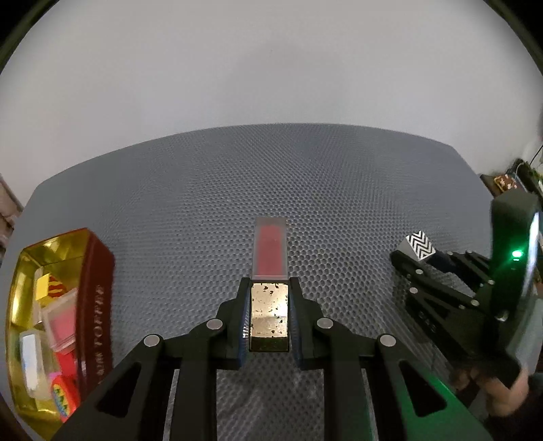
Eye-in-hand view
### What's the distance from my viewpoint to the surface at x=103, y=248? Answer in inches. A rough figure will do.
7 inches.

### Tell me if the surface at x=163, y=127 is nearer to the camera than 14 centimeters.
No.

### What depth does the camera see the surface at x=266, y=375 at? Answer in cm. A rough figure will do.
15 centimeters.

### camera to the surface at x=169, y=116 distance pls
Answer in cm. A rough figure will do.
34 centimeters.

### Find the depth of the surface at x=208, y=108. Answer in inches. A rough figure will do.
14 inches.

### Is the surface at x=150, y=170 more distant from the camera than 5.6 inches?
Yes.

